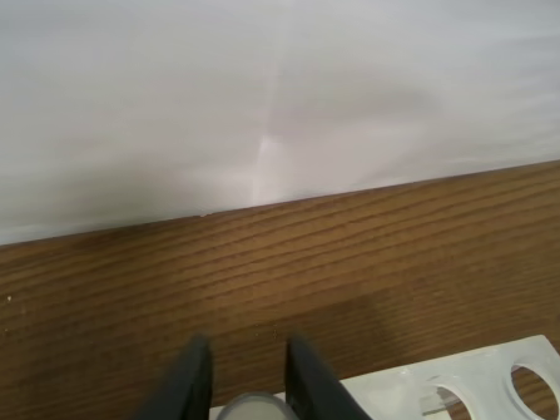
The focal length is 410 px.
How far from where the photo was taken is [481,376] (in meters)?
0.126

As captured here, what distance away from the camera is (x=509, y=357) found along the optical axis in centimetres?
13.0

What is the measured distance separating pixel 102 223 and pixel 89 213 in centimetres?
1.1

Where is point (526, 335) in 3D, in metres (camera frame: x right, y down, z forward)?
(0.142, 0.072, 0.247)

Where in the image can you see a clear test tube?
(253, 416)

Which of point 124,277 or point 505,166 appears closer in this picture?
point 124,277

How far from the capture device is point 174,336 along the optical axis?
211mm

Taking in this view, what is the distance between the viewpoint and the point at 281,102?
8.63 inches

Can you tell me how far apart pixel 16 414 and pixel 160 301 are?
84 millimetres

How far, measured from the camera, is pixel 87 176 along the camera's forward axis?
21.3 cm

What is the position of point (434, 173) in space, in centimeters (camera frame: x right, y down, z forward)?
(11.5, -2.7, 31.6)

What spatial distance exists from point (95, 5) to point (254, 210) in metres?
0.156

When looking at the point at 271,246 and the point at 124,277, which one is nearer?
the point at 124,277

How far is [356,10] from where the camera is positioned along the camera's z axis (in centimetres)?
19.4

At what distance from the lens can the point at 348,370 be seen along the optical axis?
0.216m

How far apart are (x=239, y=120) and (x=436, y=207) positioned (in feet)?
0.542

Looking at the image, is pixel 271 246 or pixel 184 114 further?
pixel 271 246

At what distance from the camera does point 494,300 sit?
0.259m
